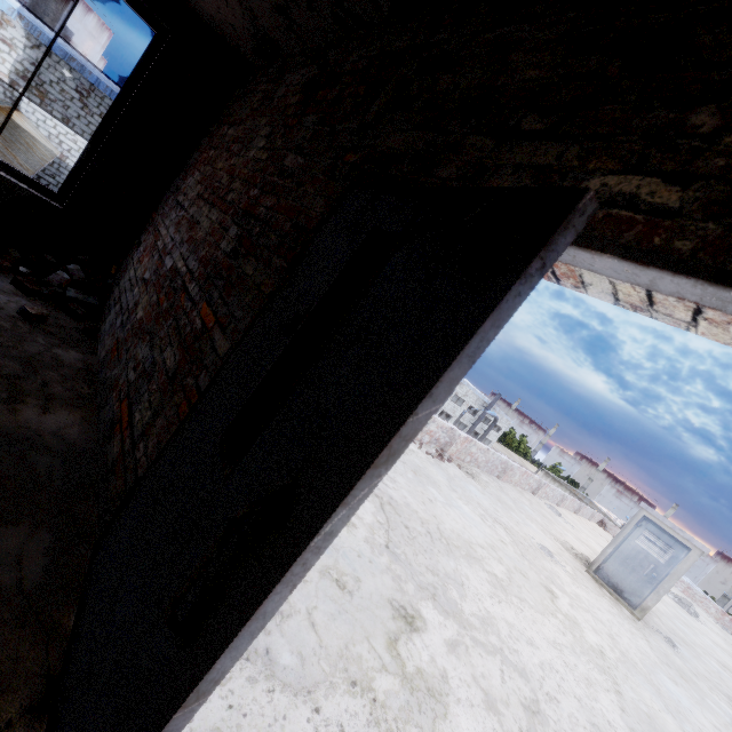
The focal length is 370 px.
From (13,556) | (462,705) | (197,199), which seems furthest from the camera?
(197,199)

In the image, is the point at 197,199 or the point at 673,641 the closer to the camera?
the point at 197,199

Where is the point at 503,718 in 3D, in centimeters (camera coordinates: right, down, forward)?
(103, 264, 274)

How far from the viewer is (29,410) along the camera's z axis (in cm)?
232

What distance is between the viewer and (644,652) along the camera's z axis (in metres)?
6.69

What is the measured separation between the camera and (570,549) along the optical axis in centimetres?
1083

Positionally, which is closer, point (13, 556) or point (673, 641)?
point (13, 556)

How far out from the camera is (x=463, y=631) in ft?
11.1

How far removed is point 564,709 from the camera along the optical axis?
11.1 feet

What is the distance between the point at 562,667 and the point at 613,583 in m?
6.77

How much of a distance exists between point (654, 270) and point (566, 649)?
5.68m

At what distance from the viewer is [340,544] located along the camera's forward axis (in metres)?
3.29

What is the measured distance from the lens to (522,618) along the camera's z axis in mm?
4492

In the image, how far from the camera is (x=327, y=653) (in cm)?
222

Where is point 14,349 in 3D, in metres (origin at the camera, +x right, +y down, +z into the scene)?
(-2.61, -0.12, 2.71)

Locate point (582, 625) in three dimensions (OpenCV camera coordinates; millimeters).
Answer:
(3410, 4075, 5758)

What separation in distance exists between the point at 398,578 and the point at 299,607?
1376 millimetres

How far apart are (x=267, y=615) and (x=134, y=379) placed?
2219mm

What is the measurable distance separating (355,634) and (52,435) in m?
2.35

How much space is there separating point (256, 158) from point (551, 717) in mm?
5155

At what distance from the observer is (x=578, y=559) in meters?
10.3

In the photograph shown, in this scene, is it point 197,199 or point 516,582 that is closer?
point 197,199

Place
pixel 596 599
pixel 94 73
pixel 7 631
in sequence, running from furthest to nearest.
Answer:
1. pixel 94 73
2. pixel 596 599
3. pixel 7 631
